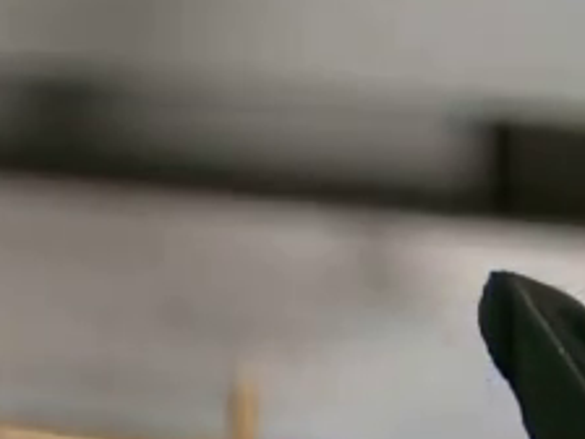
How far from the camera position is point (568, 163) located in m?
0.32

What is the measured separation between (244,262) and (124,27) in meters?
0.07

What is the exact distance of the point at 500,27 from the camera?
0.562 ft

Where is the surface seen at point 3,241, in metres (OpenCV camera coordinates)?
(-0.069, 0.005, 0.197)

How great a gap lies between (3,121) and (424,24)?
0.825 feet

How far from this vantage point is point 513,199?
0.37 m

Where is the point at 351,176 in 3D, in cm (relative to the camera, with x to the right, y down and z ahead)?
(2.3, -1.7, 37.9)

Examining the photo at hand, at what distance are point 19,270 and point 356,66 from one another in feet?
0.32

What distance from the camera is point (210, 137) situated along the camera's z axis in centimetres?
37.8

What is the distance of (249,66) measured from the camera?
0.18 m

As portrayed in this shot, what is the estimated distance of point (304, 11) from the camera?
6.50 inches

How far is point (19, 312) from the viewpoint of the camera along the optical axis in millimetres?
244

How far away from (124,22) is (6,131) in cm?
22.5

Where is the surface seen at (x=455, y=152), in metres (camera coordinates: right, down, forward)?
(0.064, -0.026, 0.383)

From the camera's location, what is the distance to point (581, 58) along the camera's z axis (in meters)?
0.18

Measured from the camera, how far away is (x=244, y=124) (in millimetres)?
380
